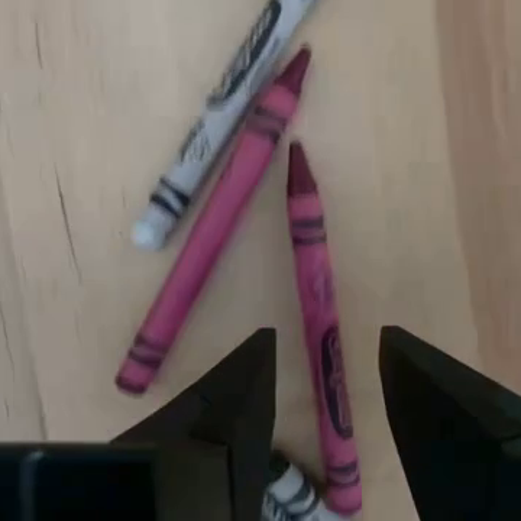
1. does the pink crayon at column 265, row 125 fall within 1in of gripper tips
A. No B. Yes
A.
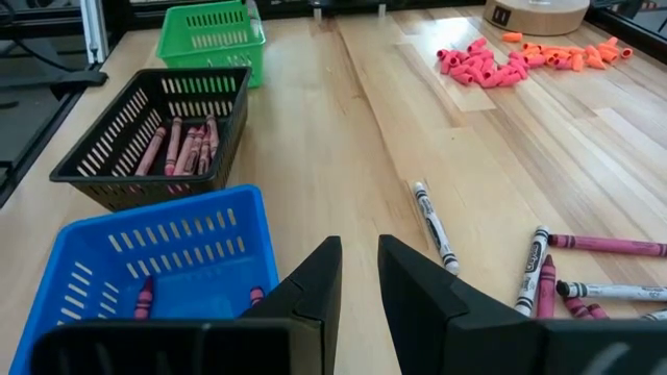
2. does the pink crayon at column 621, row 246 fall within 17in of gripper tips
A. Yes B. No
A.
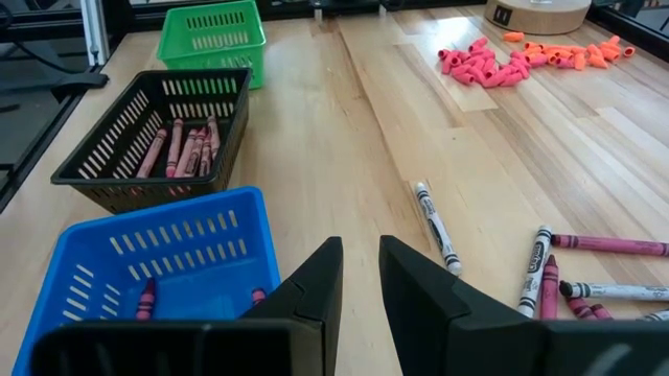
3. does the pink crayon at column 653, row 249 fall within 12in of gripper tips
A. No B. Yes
B.
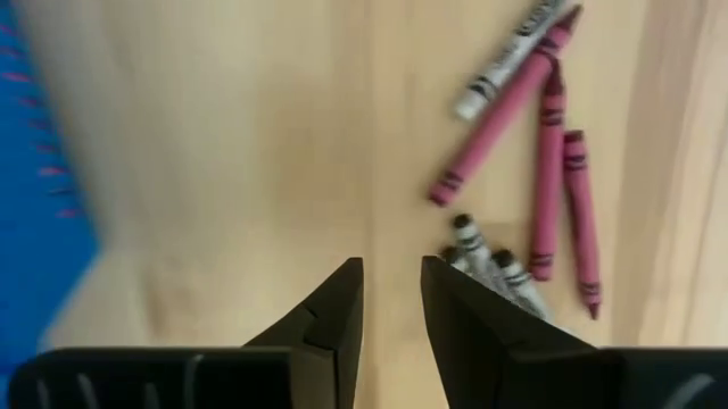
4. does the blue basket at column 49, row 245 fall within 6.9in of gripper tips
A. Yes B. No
A.
